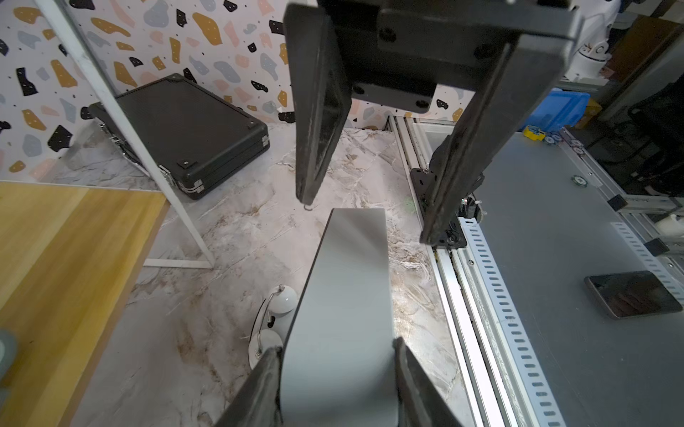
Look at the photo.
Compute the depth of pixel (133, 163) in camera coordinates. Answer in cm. about 46.5 centimetres
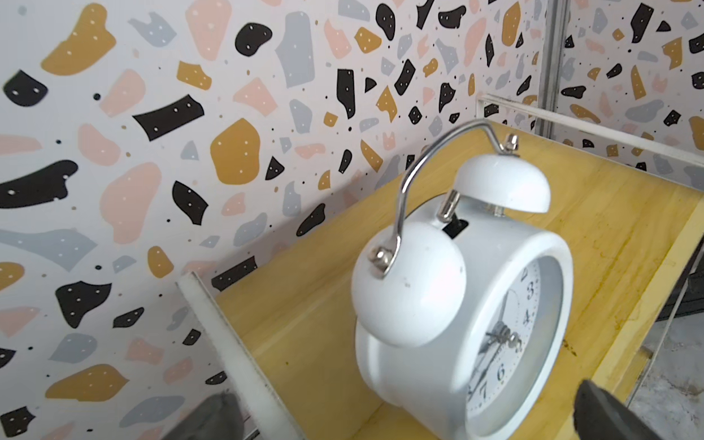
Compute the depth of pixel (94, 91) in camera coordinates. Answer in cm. about 31.8 centimetres
